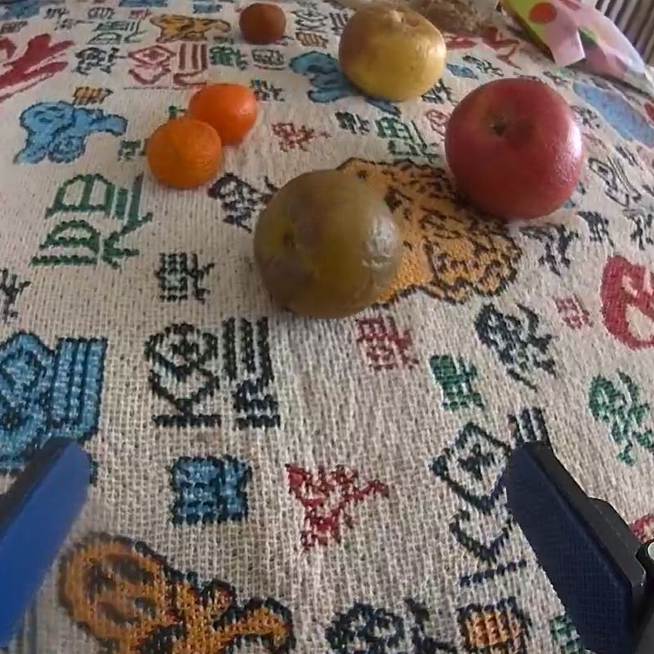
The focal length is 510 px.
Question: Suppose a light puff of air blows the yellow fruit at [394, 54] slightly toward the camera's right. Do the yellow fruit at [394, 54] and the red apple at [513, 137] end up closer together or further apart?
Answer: Closer together.

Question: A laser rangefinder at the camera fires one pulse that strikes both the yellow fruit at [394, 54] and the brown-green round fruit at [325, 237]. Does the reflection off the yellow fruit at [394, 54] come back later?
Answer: Yes.

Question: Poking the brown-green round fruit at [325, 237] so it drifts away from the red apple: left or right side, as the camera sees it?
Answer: Right.

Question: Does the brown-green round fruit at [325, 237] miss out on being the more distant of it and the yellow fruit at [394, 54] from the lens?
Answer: Yes.

